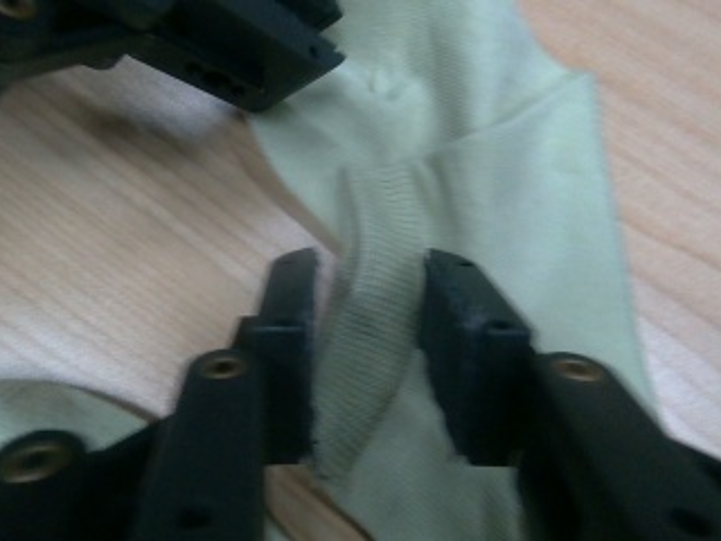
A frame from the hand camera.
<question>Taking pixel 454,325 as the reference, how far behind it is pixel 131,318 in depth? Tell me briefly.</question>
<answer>Around 31 millimeters deeper.</answer>
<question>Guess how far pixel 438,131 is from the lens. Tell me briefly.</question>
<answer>I'd say 107 millimeters.</answer>
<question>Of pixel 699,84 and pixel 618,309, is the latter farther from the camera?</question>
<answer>Nope</answer>
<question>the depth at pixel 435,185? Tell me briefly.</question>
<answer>Approximately 103 millimeters.</answer>
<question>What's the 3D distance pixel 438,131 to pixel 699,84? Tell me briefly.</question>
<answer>90 millimeters or so.</answer>
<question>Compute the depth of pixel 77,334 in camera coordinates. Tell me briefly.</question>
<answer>106 millimeters from the camera.</answer>
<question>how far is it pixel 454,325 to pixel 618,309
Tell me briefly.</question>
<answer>Approximately 44 millimeters.</answer>
